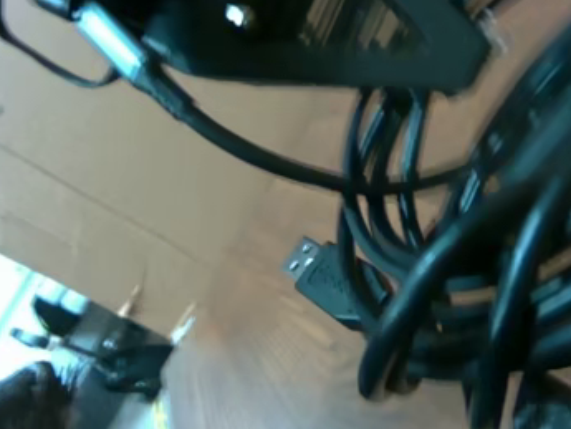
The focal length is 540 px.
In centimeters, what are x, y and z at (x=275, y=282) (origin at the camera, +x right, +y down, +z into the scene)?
(-1.3, 9.2, 73.6)

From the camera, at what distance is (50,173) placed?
0.87 meters

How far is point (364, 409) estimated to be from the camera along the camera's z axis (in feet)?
1.46

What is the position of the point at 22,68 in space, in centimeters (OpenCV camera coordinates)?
(-40.9, -22.7, 83.3)

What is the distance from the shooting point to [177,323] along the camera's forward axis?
980 millimetres

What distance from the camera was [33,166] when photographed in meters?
0.86

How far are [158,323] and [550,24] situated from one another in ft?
2.52

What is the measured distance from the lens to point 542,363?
88 millimetres

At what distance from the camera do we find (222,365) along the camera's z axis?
74.7 centimetres

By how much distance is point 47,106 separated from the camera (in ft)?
2.80

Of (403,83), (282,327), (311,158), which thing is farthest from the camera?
(311,158)

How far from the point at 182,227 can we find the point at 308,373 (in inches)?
18.59

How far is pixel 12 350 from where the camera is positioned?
3739mm

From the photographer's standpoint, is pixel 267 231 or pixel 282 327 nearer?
pixel 282 327

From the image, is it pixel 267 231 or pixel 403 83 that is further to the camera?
pixel 267 231

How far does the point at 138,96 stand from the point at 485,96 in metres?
0.58

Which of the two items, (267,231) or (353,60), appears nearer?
(353,60)

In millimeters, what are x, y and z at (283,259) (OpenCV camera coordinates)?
(-2, 62, 755)

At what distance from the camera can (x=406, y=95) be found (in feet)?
0.49

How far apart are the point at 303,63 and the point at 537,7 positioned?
0.49 metres

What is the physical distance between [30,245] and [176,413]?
1.183ft

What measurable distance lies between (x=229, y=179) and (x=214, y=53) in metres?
0.82

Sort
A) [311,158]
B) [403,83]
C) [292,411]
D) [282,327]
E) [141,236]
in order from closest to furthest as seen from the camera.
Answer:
[403,83] < [292,411] < [282,327] < [311,158] < [141,236]
